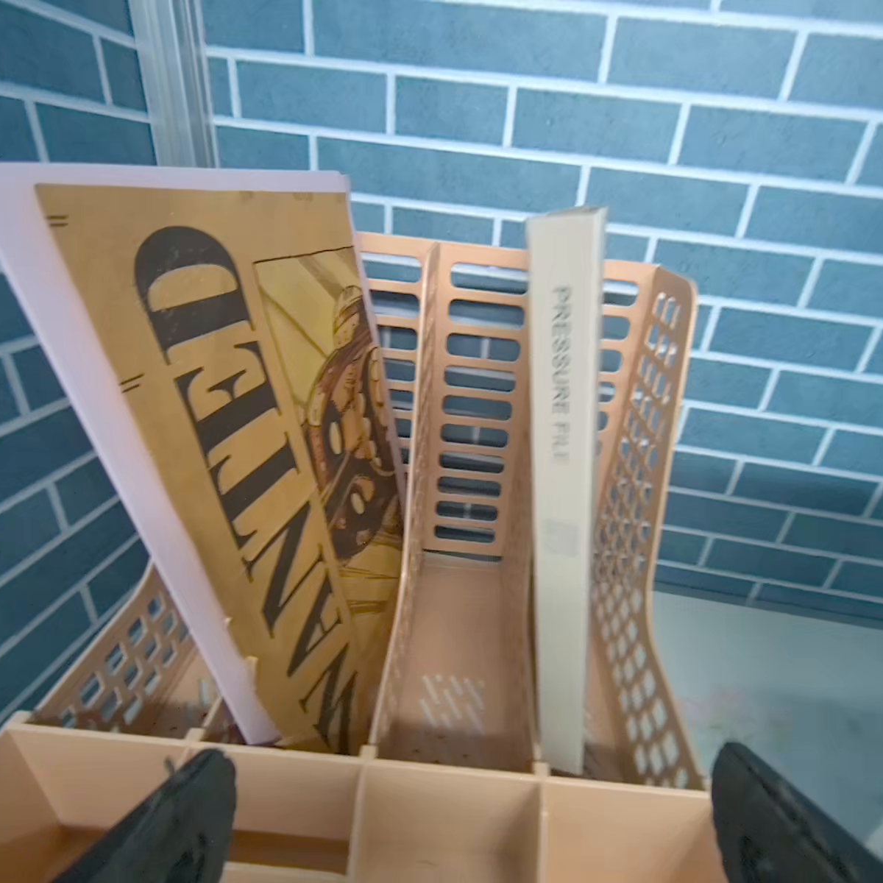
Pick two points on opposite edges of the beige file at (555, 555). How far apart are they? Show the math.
Actual size ~ 21.3 cm
Edge pixels: (548, 763), (567, 210)
Size in pixels = sqrt((567 - 548)**2 + (763 - 210)**2) = 553 px
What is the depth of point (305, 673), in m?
0.247
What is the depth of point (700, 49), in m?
0.337
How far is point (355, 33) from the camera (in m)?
0.359
